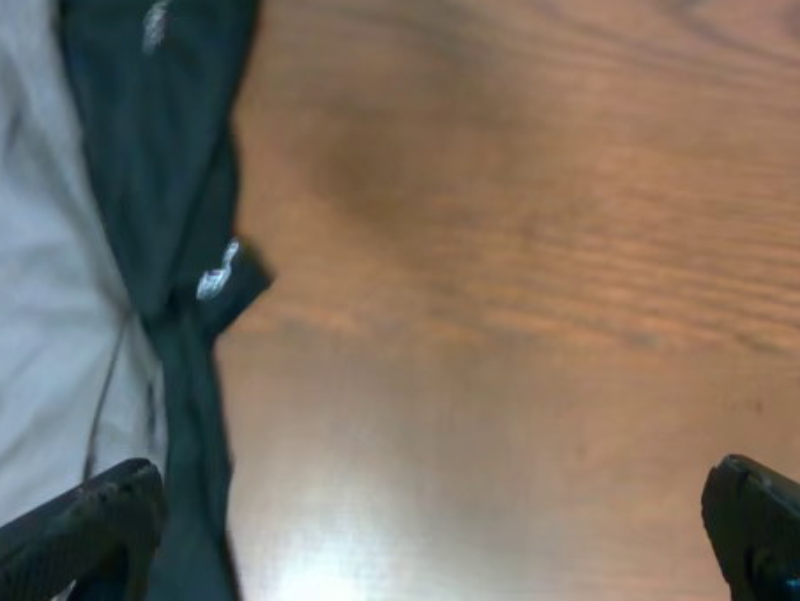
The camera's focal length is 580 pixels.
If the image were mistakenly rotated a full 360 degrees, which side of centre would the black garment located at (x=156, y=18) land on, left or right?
left
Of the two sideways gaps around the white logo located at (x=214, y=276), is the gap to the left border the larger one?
no
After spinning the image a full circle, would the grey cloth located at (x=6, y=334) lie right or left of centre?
left
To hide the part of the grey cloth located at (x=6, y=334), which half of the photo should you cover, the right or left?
left
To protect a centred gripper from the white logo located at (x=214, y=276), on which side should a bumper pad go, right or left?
left
